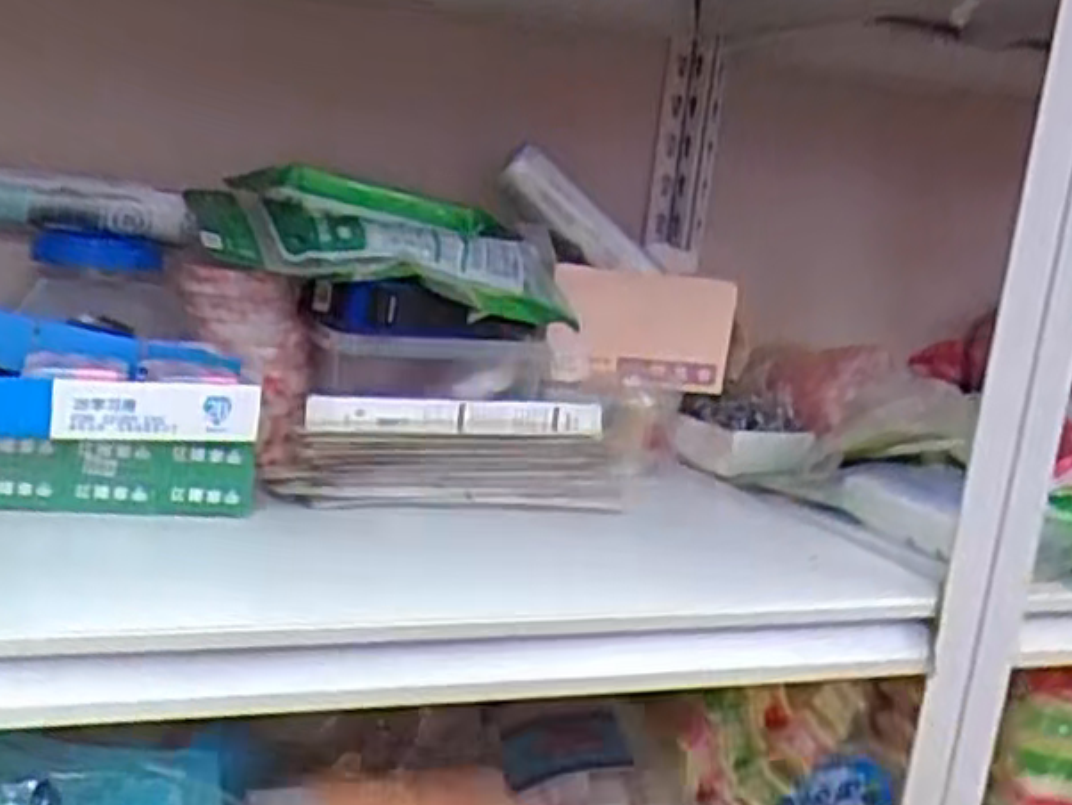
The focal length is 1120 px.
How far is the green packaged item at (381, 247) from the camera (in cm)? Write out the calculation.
Edges: (184, 197), (554, 277)
True span ≈ 30.7 cm
Span in the image = √((554 - 184)² + (277 - 197)²) = 379 px
Distance from the camera = focal length · true span / span in the image = 1120 · 30.7 / 379 = 90.7 cm
